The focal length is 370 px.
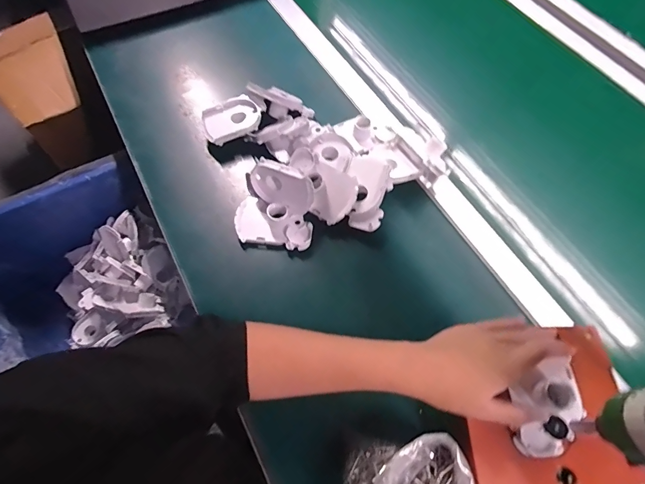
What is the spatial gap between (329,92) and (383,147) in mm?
284

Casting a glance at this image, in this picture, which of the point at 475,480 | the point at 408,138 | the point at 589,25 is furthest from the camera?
the point at 589,25

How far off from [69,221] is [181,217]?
0.372 metres

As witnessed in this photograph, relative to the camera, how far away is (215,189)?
0.526m

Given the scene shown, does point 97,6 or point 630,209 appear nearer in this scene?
point 630,209

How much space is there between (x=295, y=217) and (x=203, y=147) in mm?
193

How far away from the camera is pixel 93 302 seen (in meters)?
0.718

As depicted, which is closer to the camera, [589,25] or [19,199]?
[19,199]

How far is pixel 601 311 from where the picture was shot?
61.1 cm

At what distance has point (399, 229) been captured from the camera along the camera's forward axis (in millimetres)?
493

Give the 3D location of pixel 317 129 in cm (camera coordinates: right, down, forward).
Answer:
(-0.8, -17.0, 56.6)

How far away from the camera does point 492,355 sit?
324 mm

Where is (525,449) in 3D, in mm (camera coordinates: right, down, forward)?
(176, 180, 325)

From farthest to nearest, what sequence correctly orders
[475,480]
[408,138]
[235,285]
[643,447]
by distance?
[408,138] > [235,285] > [475,480] > [643,447]

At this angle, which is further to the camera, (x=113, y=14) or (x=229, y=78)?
(x=113, y=14)

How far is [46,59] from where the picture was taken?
3.560ft

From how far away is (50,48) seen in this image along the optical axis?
1.075 m

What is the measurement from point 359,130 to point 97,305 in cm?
58.6

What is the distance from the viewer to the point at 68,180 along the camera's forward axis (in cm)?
71.0

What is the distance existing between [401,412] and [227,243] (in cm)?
29.1

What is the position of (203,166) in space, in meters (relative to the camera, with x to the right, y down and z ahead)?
(-0.173, -0.110, 0.545)

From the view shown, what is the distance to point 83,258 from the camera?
78.6cm

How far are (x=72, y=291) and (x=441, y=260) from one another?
740mm
